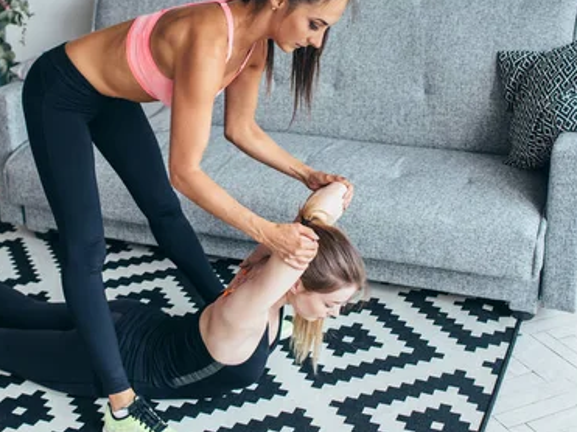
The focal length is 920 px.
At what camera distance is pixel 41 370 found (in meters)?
2.22

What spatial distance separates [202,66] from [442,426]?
1.05 m

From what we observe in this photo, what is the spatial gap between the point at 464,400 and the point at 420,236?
48 cm

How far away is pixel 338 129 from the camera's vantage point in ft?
10.2

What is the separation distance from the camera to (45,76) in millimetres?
1962

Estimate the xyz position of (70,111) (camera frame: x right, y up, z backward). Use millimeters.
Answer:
(-471, 228, -1955)

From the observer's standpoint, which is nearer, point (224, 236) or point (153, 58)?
point (153, 58)

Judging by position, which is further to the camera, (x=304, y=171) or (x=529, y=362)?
(x=529, y=362)

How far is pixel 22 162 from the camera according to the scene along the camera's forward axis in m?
2.96

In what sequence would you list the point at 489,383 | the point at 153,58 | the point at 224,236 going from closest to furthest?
the point at 153,58 → the point at 489,383 → the point at 224,236

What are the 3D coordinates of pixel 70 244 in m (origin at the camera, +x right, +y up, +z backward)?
(-0.49, -0.06, -2.02)

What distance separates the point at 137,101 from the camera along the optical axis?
2026mm

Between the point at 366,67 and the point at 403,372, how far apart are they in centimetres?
108

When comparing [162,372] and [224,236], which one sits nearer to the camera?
[162,372]

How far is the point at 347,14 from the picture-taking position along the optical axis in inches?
119

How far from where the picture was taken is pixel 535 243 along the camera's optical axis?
2.51 meters

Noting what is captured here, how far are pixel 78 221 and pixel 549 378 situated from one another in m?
1.26

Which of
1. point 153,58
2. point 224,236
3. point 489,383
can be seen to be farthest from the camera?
point 224,236

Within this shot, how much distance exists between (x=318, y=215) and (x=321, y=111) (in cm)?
123

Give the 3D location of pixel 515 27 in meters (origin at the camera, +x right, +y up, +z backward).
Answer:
(0.70, 0.58, -2.88)

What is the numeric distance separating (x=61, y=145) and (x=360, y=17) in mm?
1399

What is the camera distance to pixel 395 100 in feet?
9.89

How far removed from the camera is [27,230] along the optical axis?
3.23 metres
